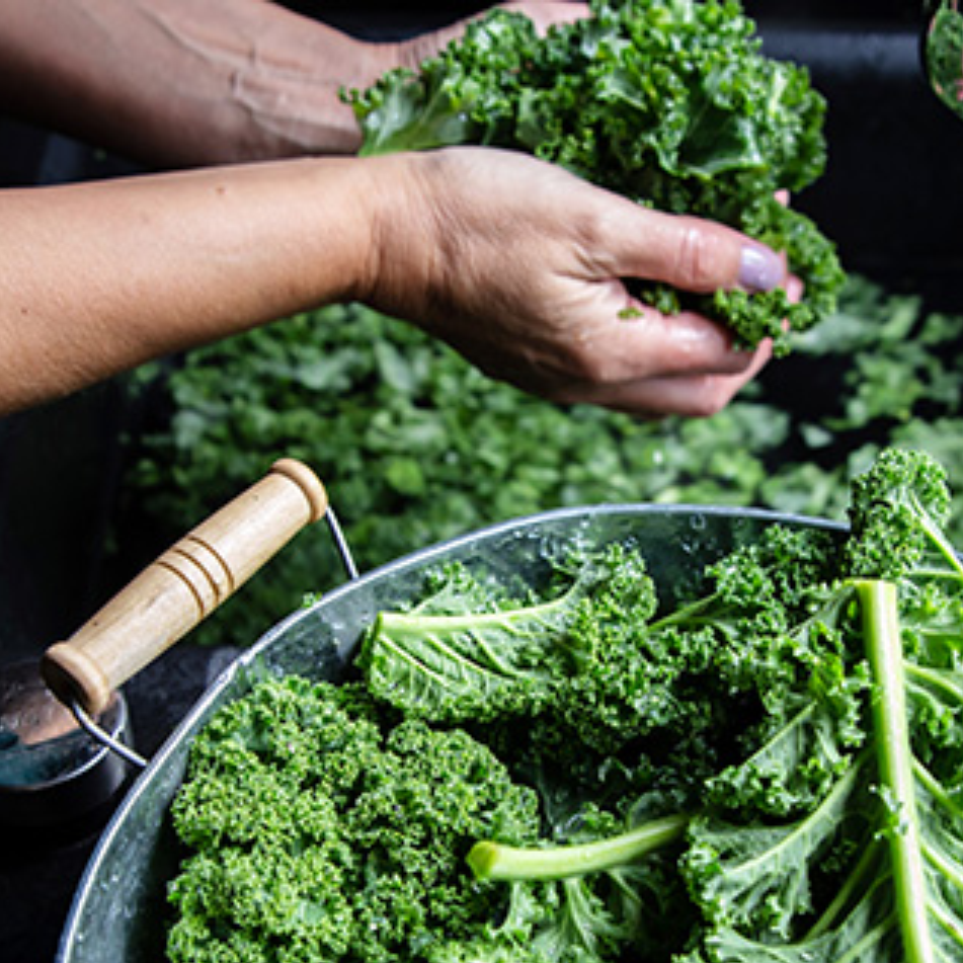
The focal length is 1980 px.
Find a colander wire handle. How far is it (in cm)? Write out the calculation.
Pixel: (186, 587)
Edges: (56, 694), (317, 478)
Size in pixels = sqrt((317 - 56)^2 + (694 - 478)^2) = 339 px
True size: about 9.8 cm
Distance = focal length * true size / size in pixels = 1980 * 9.8 / 339 = 57.2 cm
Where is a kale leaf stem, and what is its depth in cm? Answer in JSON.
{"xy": [906, 821], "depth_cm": 52.1}
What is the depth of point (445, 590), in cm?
60.0
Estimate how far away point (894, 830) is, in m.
0.519
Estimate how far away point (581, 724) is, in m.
0.574
